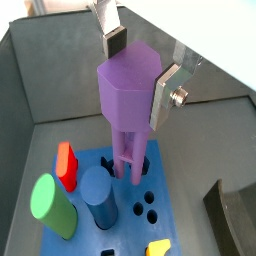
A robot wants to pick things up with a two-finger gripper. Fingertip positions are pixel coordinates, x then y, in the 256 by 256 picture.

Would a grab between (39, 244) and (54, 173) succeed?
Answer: Yes

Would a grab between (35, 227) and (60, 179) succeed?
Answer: Yes

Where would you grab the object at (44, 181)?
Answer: [[47, 235], [58, 179]]

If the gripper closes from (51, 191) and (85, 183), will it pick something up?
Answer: No

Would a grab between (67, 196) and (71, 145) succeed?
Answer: No

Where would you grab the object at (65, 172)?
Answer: [[51, 177], [84, 154]]

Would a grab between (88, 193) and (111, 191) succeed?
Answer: No

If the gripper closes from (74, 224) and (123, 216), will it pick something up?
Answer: No

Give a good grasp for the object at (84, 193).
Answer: [[79, 210], [118, 182]]

